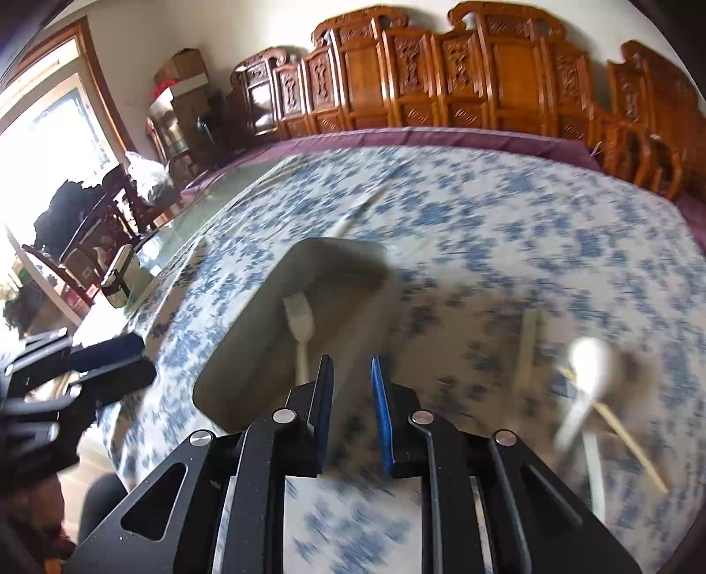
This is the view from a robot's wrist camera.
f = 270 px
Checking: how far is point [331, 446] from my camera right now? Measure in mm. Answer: 191
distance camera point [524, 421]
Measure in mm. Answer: 163
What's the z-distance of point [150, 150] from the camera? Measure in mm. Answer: 1333
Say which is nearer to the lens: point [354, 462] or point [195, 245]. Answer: point [354, 462]
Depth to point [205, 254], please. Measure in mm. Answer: 447
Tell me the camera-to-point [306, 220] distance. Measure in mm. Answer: 423
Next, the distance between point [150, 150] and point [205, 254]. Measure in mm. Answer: 1768
